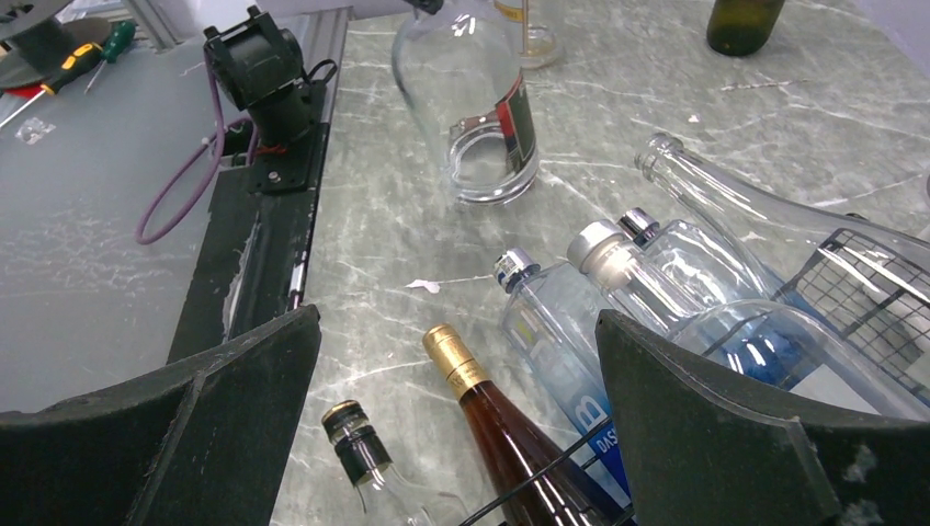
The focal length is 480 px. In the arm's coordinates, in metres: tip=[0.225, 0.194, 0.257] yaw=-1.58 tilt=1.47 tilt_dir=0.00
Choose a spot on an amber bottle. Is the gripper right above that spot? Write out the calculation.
Amber bottle: pixel (494, 422)
Spot straight below the gripper: (497, 460)
Offset right in the image: about -0.001 m
Offset up in the image: about 0.025 m
Image right, in the arm's axes = (cos(yaw), sin(yaw)) = (cos(-1.58), sin(-1.58)) = (-0.009, -1.000)
Image up, in the arm's axes = (-sin(yaw), cos(yaw)) = (1.000, -0.009)
Move = offset right * image right + offset up * image up = -0.001 * (-0.009, -1.000) + 0.025 * (1.000, -0.009) = (0.025, 0.001) m
Goal = tip + move = (0.225, 0.194) + (0.025, 0.001) = (0.250, 0.195) m
Length of the move = sqrt(0.025^2 + 0.001^2) = 0.025 m
Lined up (within 0.02 m)? 0.025 >= 0.02, so no
